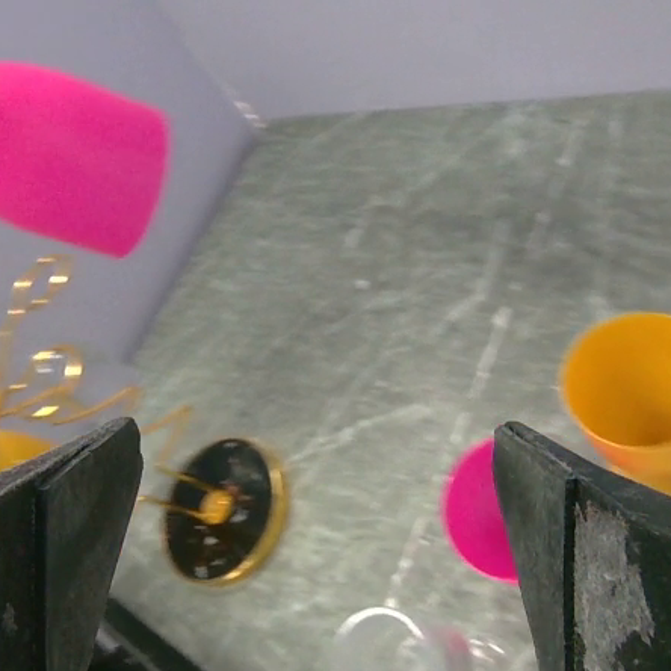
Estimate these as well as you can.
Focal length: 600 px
If the image were rotated a full 360 degrees, which side would the orange cup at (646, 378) be on, left or right?
[A] right
[B] left
[A] right
With columns numbered from the left edge, is the column shift that would bring the orange cup to the centre negative or positive?
[A] positive
[B] negative
[B] negative
